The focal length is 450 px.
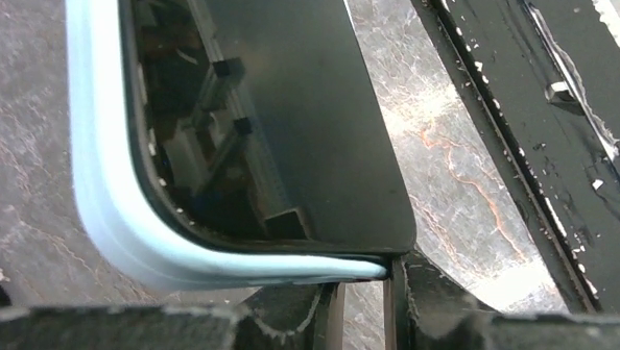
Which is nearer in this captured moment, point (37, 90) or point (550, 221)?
point (550, 221)

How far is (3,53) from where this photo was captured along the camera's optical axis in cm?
36.6

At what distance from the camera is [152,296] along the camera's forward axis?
331 millimetres

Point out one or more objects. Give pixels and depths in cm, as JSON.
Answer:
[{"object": "black rail", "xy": [546, 106], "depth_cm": 32.8}]

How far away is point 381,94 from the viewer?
1.116ft

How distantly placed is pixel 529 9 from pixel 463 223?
18.0cm

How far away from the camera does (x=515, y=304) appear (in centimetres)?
30.9

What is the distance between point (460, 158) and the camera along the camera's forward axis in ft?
1.077

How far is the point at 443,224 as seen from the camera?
32.2 cm

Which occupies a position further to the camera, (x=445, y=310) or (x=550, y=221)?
(x=550, y=221)

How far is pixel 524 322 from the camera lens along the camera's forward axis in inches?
1.28

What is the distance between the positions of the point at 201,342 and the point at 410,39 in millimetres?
344

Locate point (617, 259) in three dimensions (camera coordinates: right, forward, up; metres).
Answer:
(0.227, 0.305, -0.063)

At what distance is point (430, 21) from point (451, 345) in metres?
0.345

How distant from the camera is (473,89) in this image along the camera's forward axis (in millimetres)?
336

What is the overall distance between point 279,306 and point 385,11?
12.53 inches

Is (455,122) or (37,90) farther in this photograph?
(37,90)

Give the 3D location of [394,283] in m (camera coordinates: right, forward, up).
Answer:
(0.017, 0.091, -0.022)
